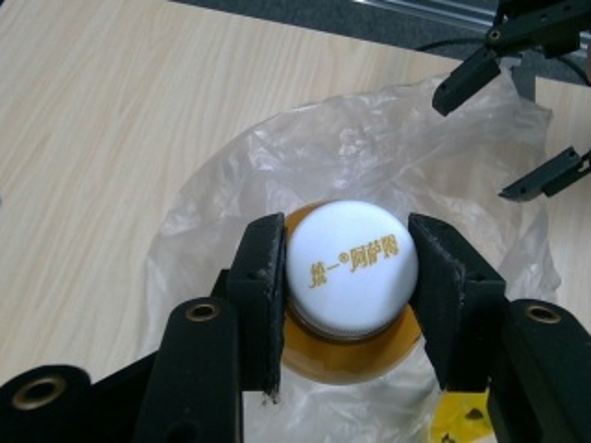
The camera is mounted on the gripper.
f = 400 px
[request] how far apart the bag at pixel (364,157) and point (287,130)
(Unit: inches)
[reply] Around 2.6 in, point to point.
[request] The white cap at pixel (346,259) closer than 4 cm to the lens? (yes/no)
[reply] No
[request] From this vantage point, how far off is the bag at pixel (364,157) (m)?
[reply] Roughly 0.310 m from the viewpoint.
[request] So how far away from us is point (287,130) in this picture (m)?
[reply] Looks like 0.292 m.
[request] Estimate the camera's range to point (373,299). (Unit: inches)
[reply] That's 3.5 in.
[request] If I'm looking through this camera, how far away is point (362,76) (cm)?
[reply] That's 36.2 cm.
